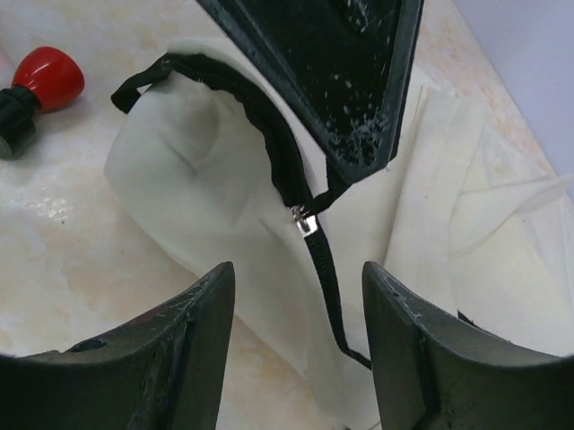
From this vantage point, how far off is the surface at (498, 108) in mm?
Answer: ~556 millimeters
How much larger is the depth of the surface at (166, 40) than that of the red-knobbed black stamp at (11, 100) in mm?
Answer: ~109 millimeters
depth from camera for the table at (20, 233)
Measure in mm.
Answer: ~242 millimeters
